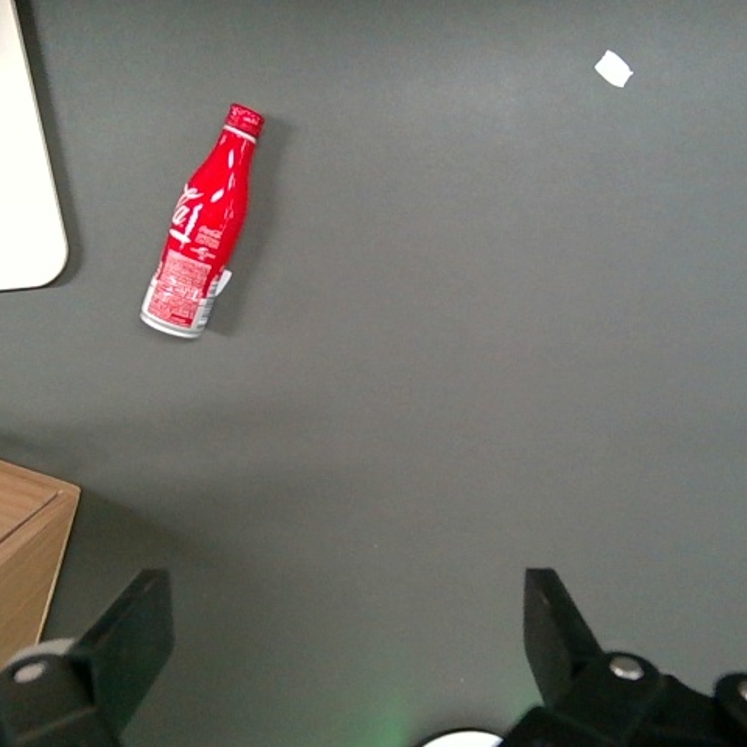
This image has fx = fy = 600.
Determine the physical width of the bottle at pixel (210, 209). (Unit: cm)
5 cm
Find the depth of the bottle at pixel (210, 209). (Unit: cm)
46 cm
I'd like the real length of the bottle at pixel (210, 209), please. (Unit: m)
0.19 m
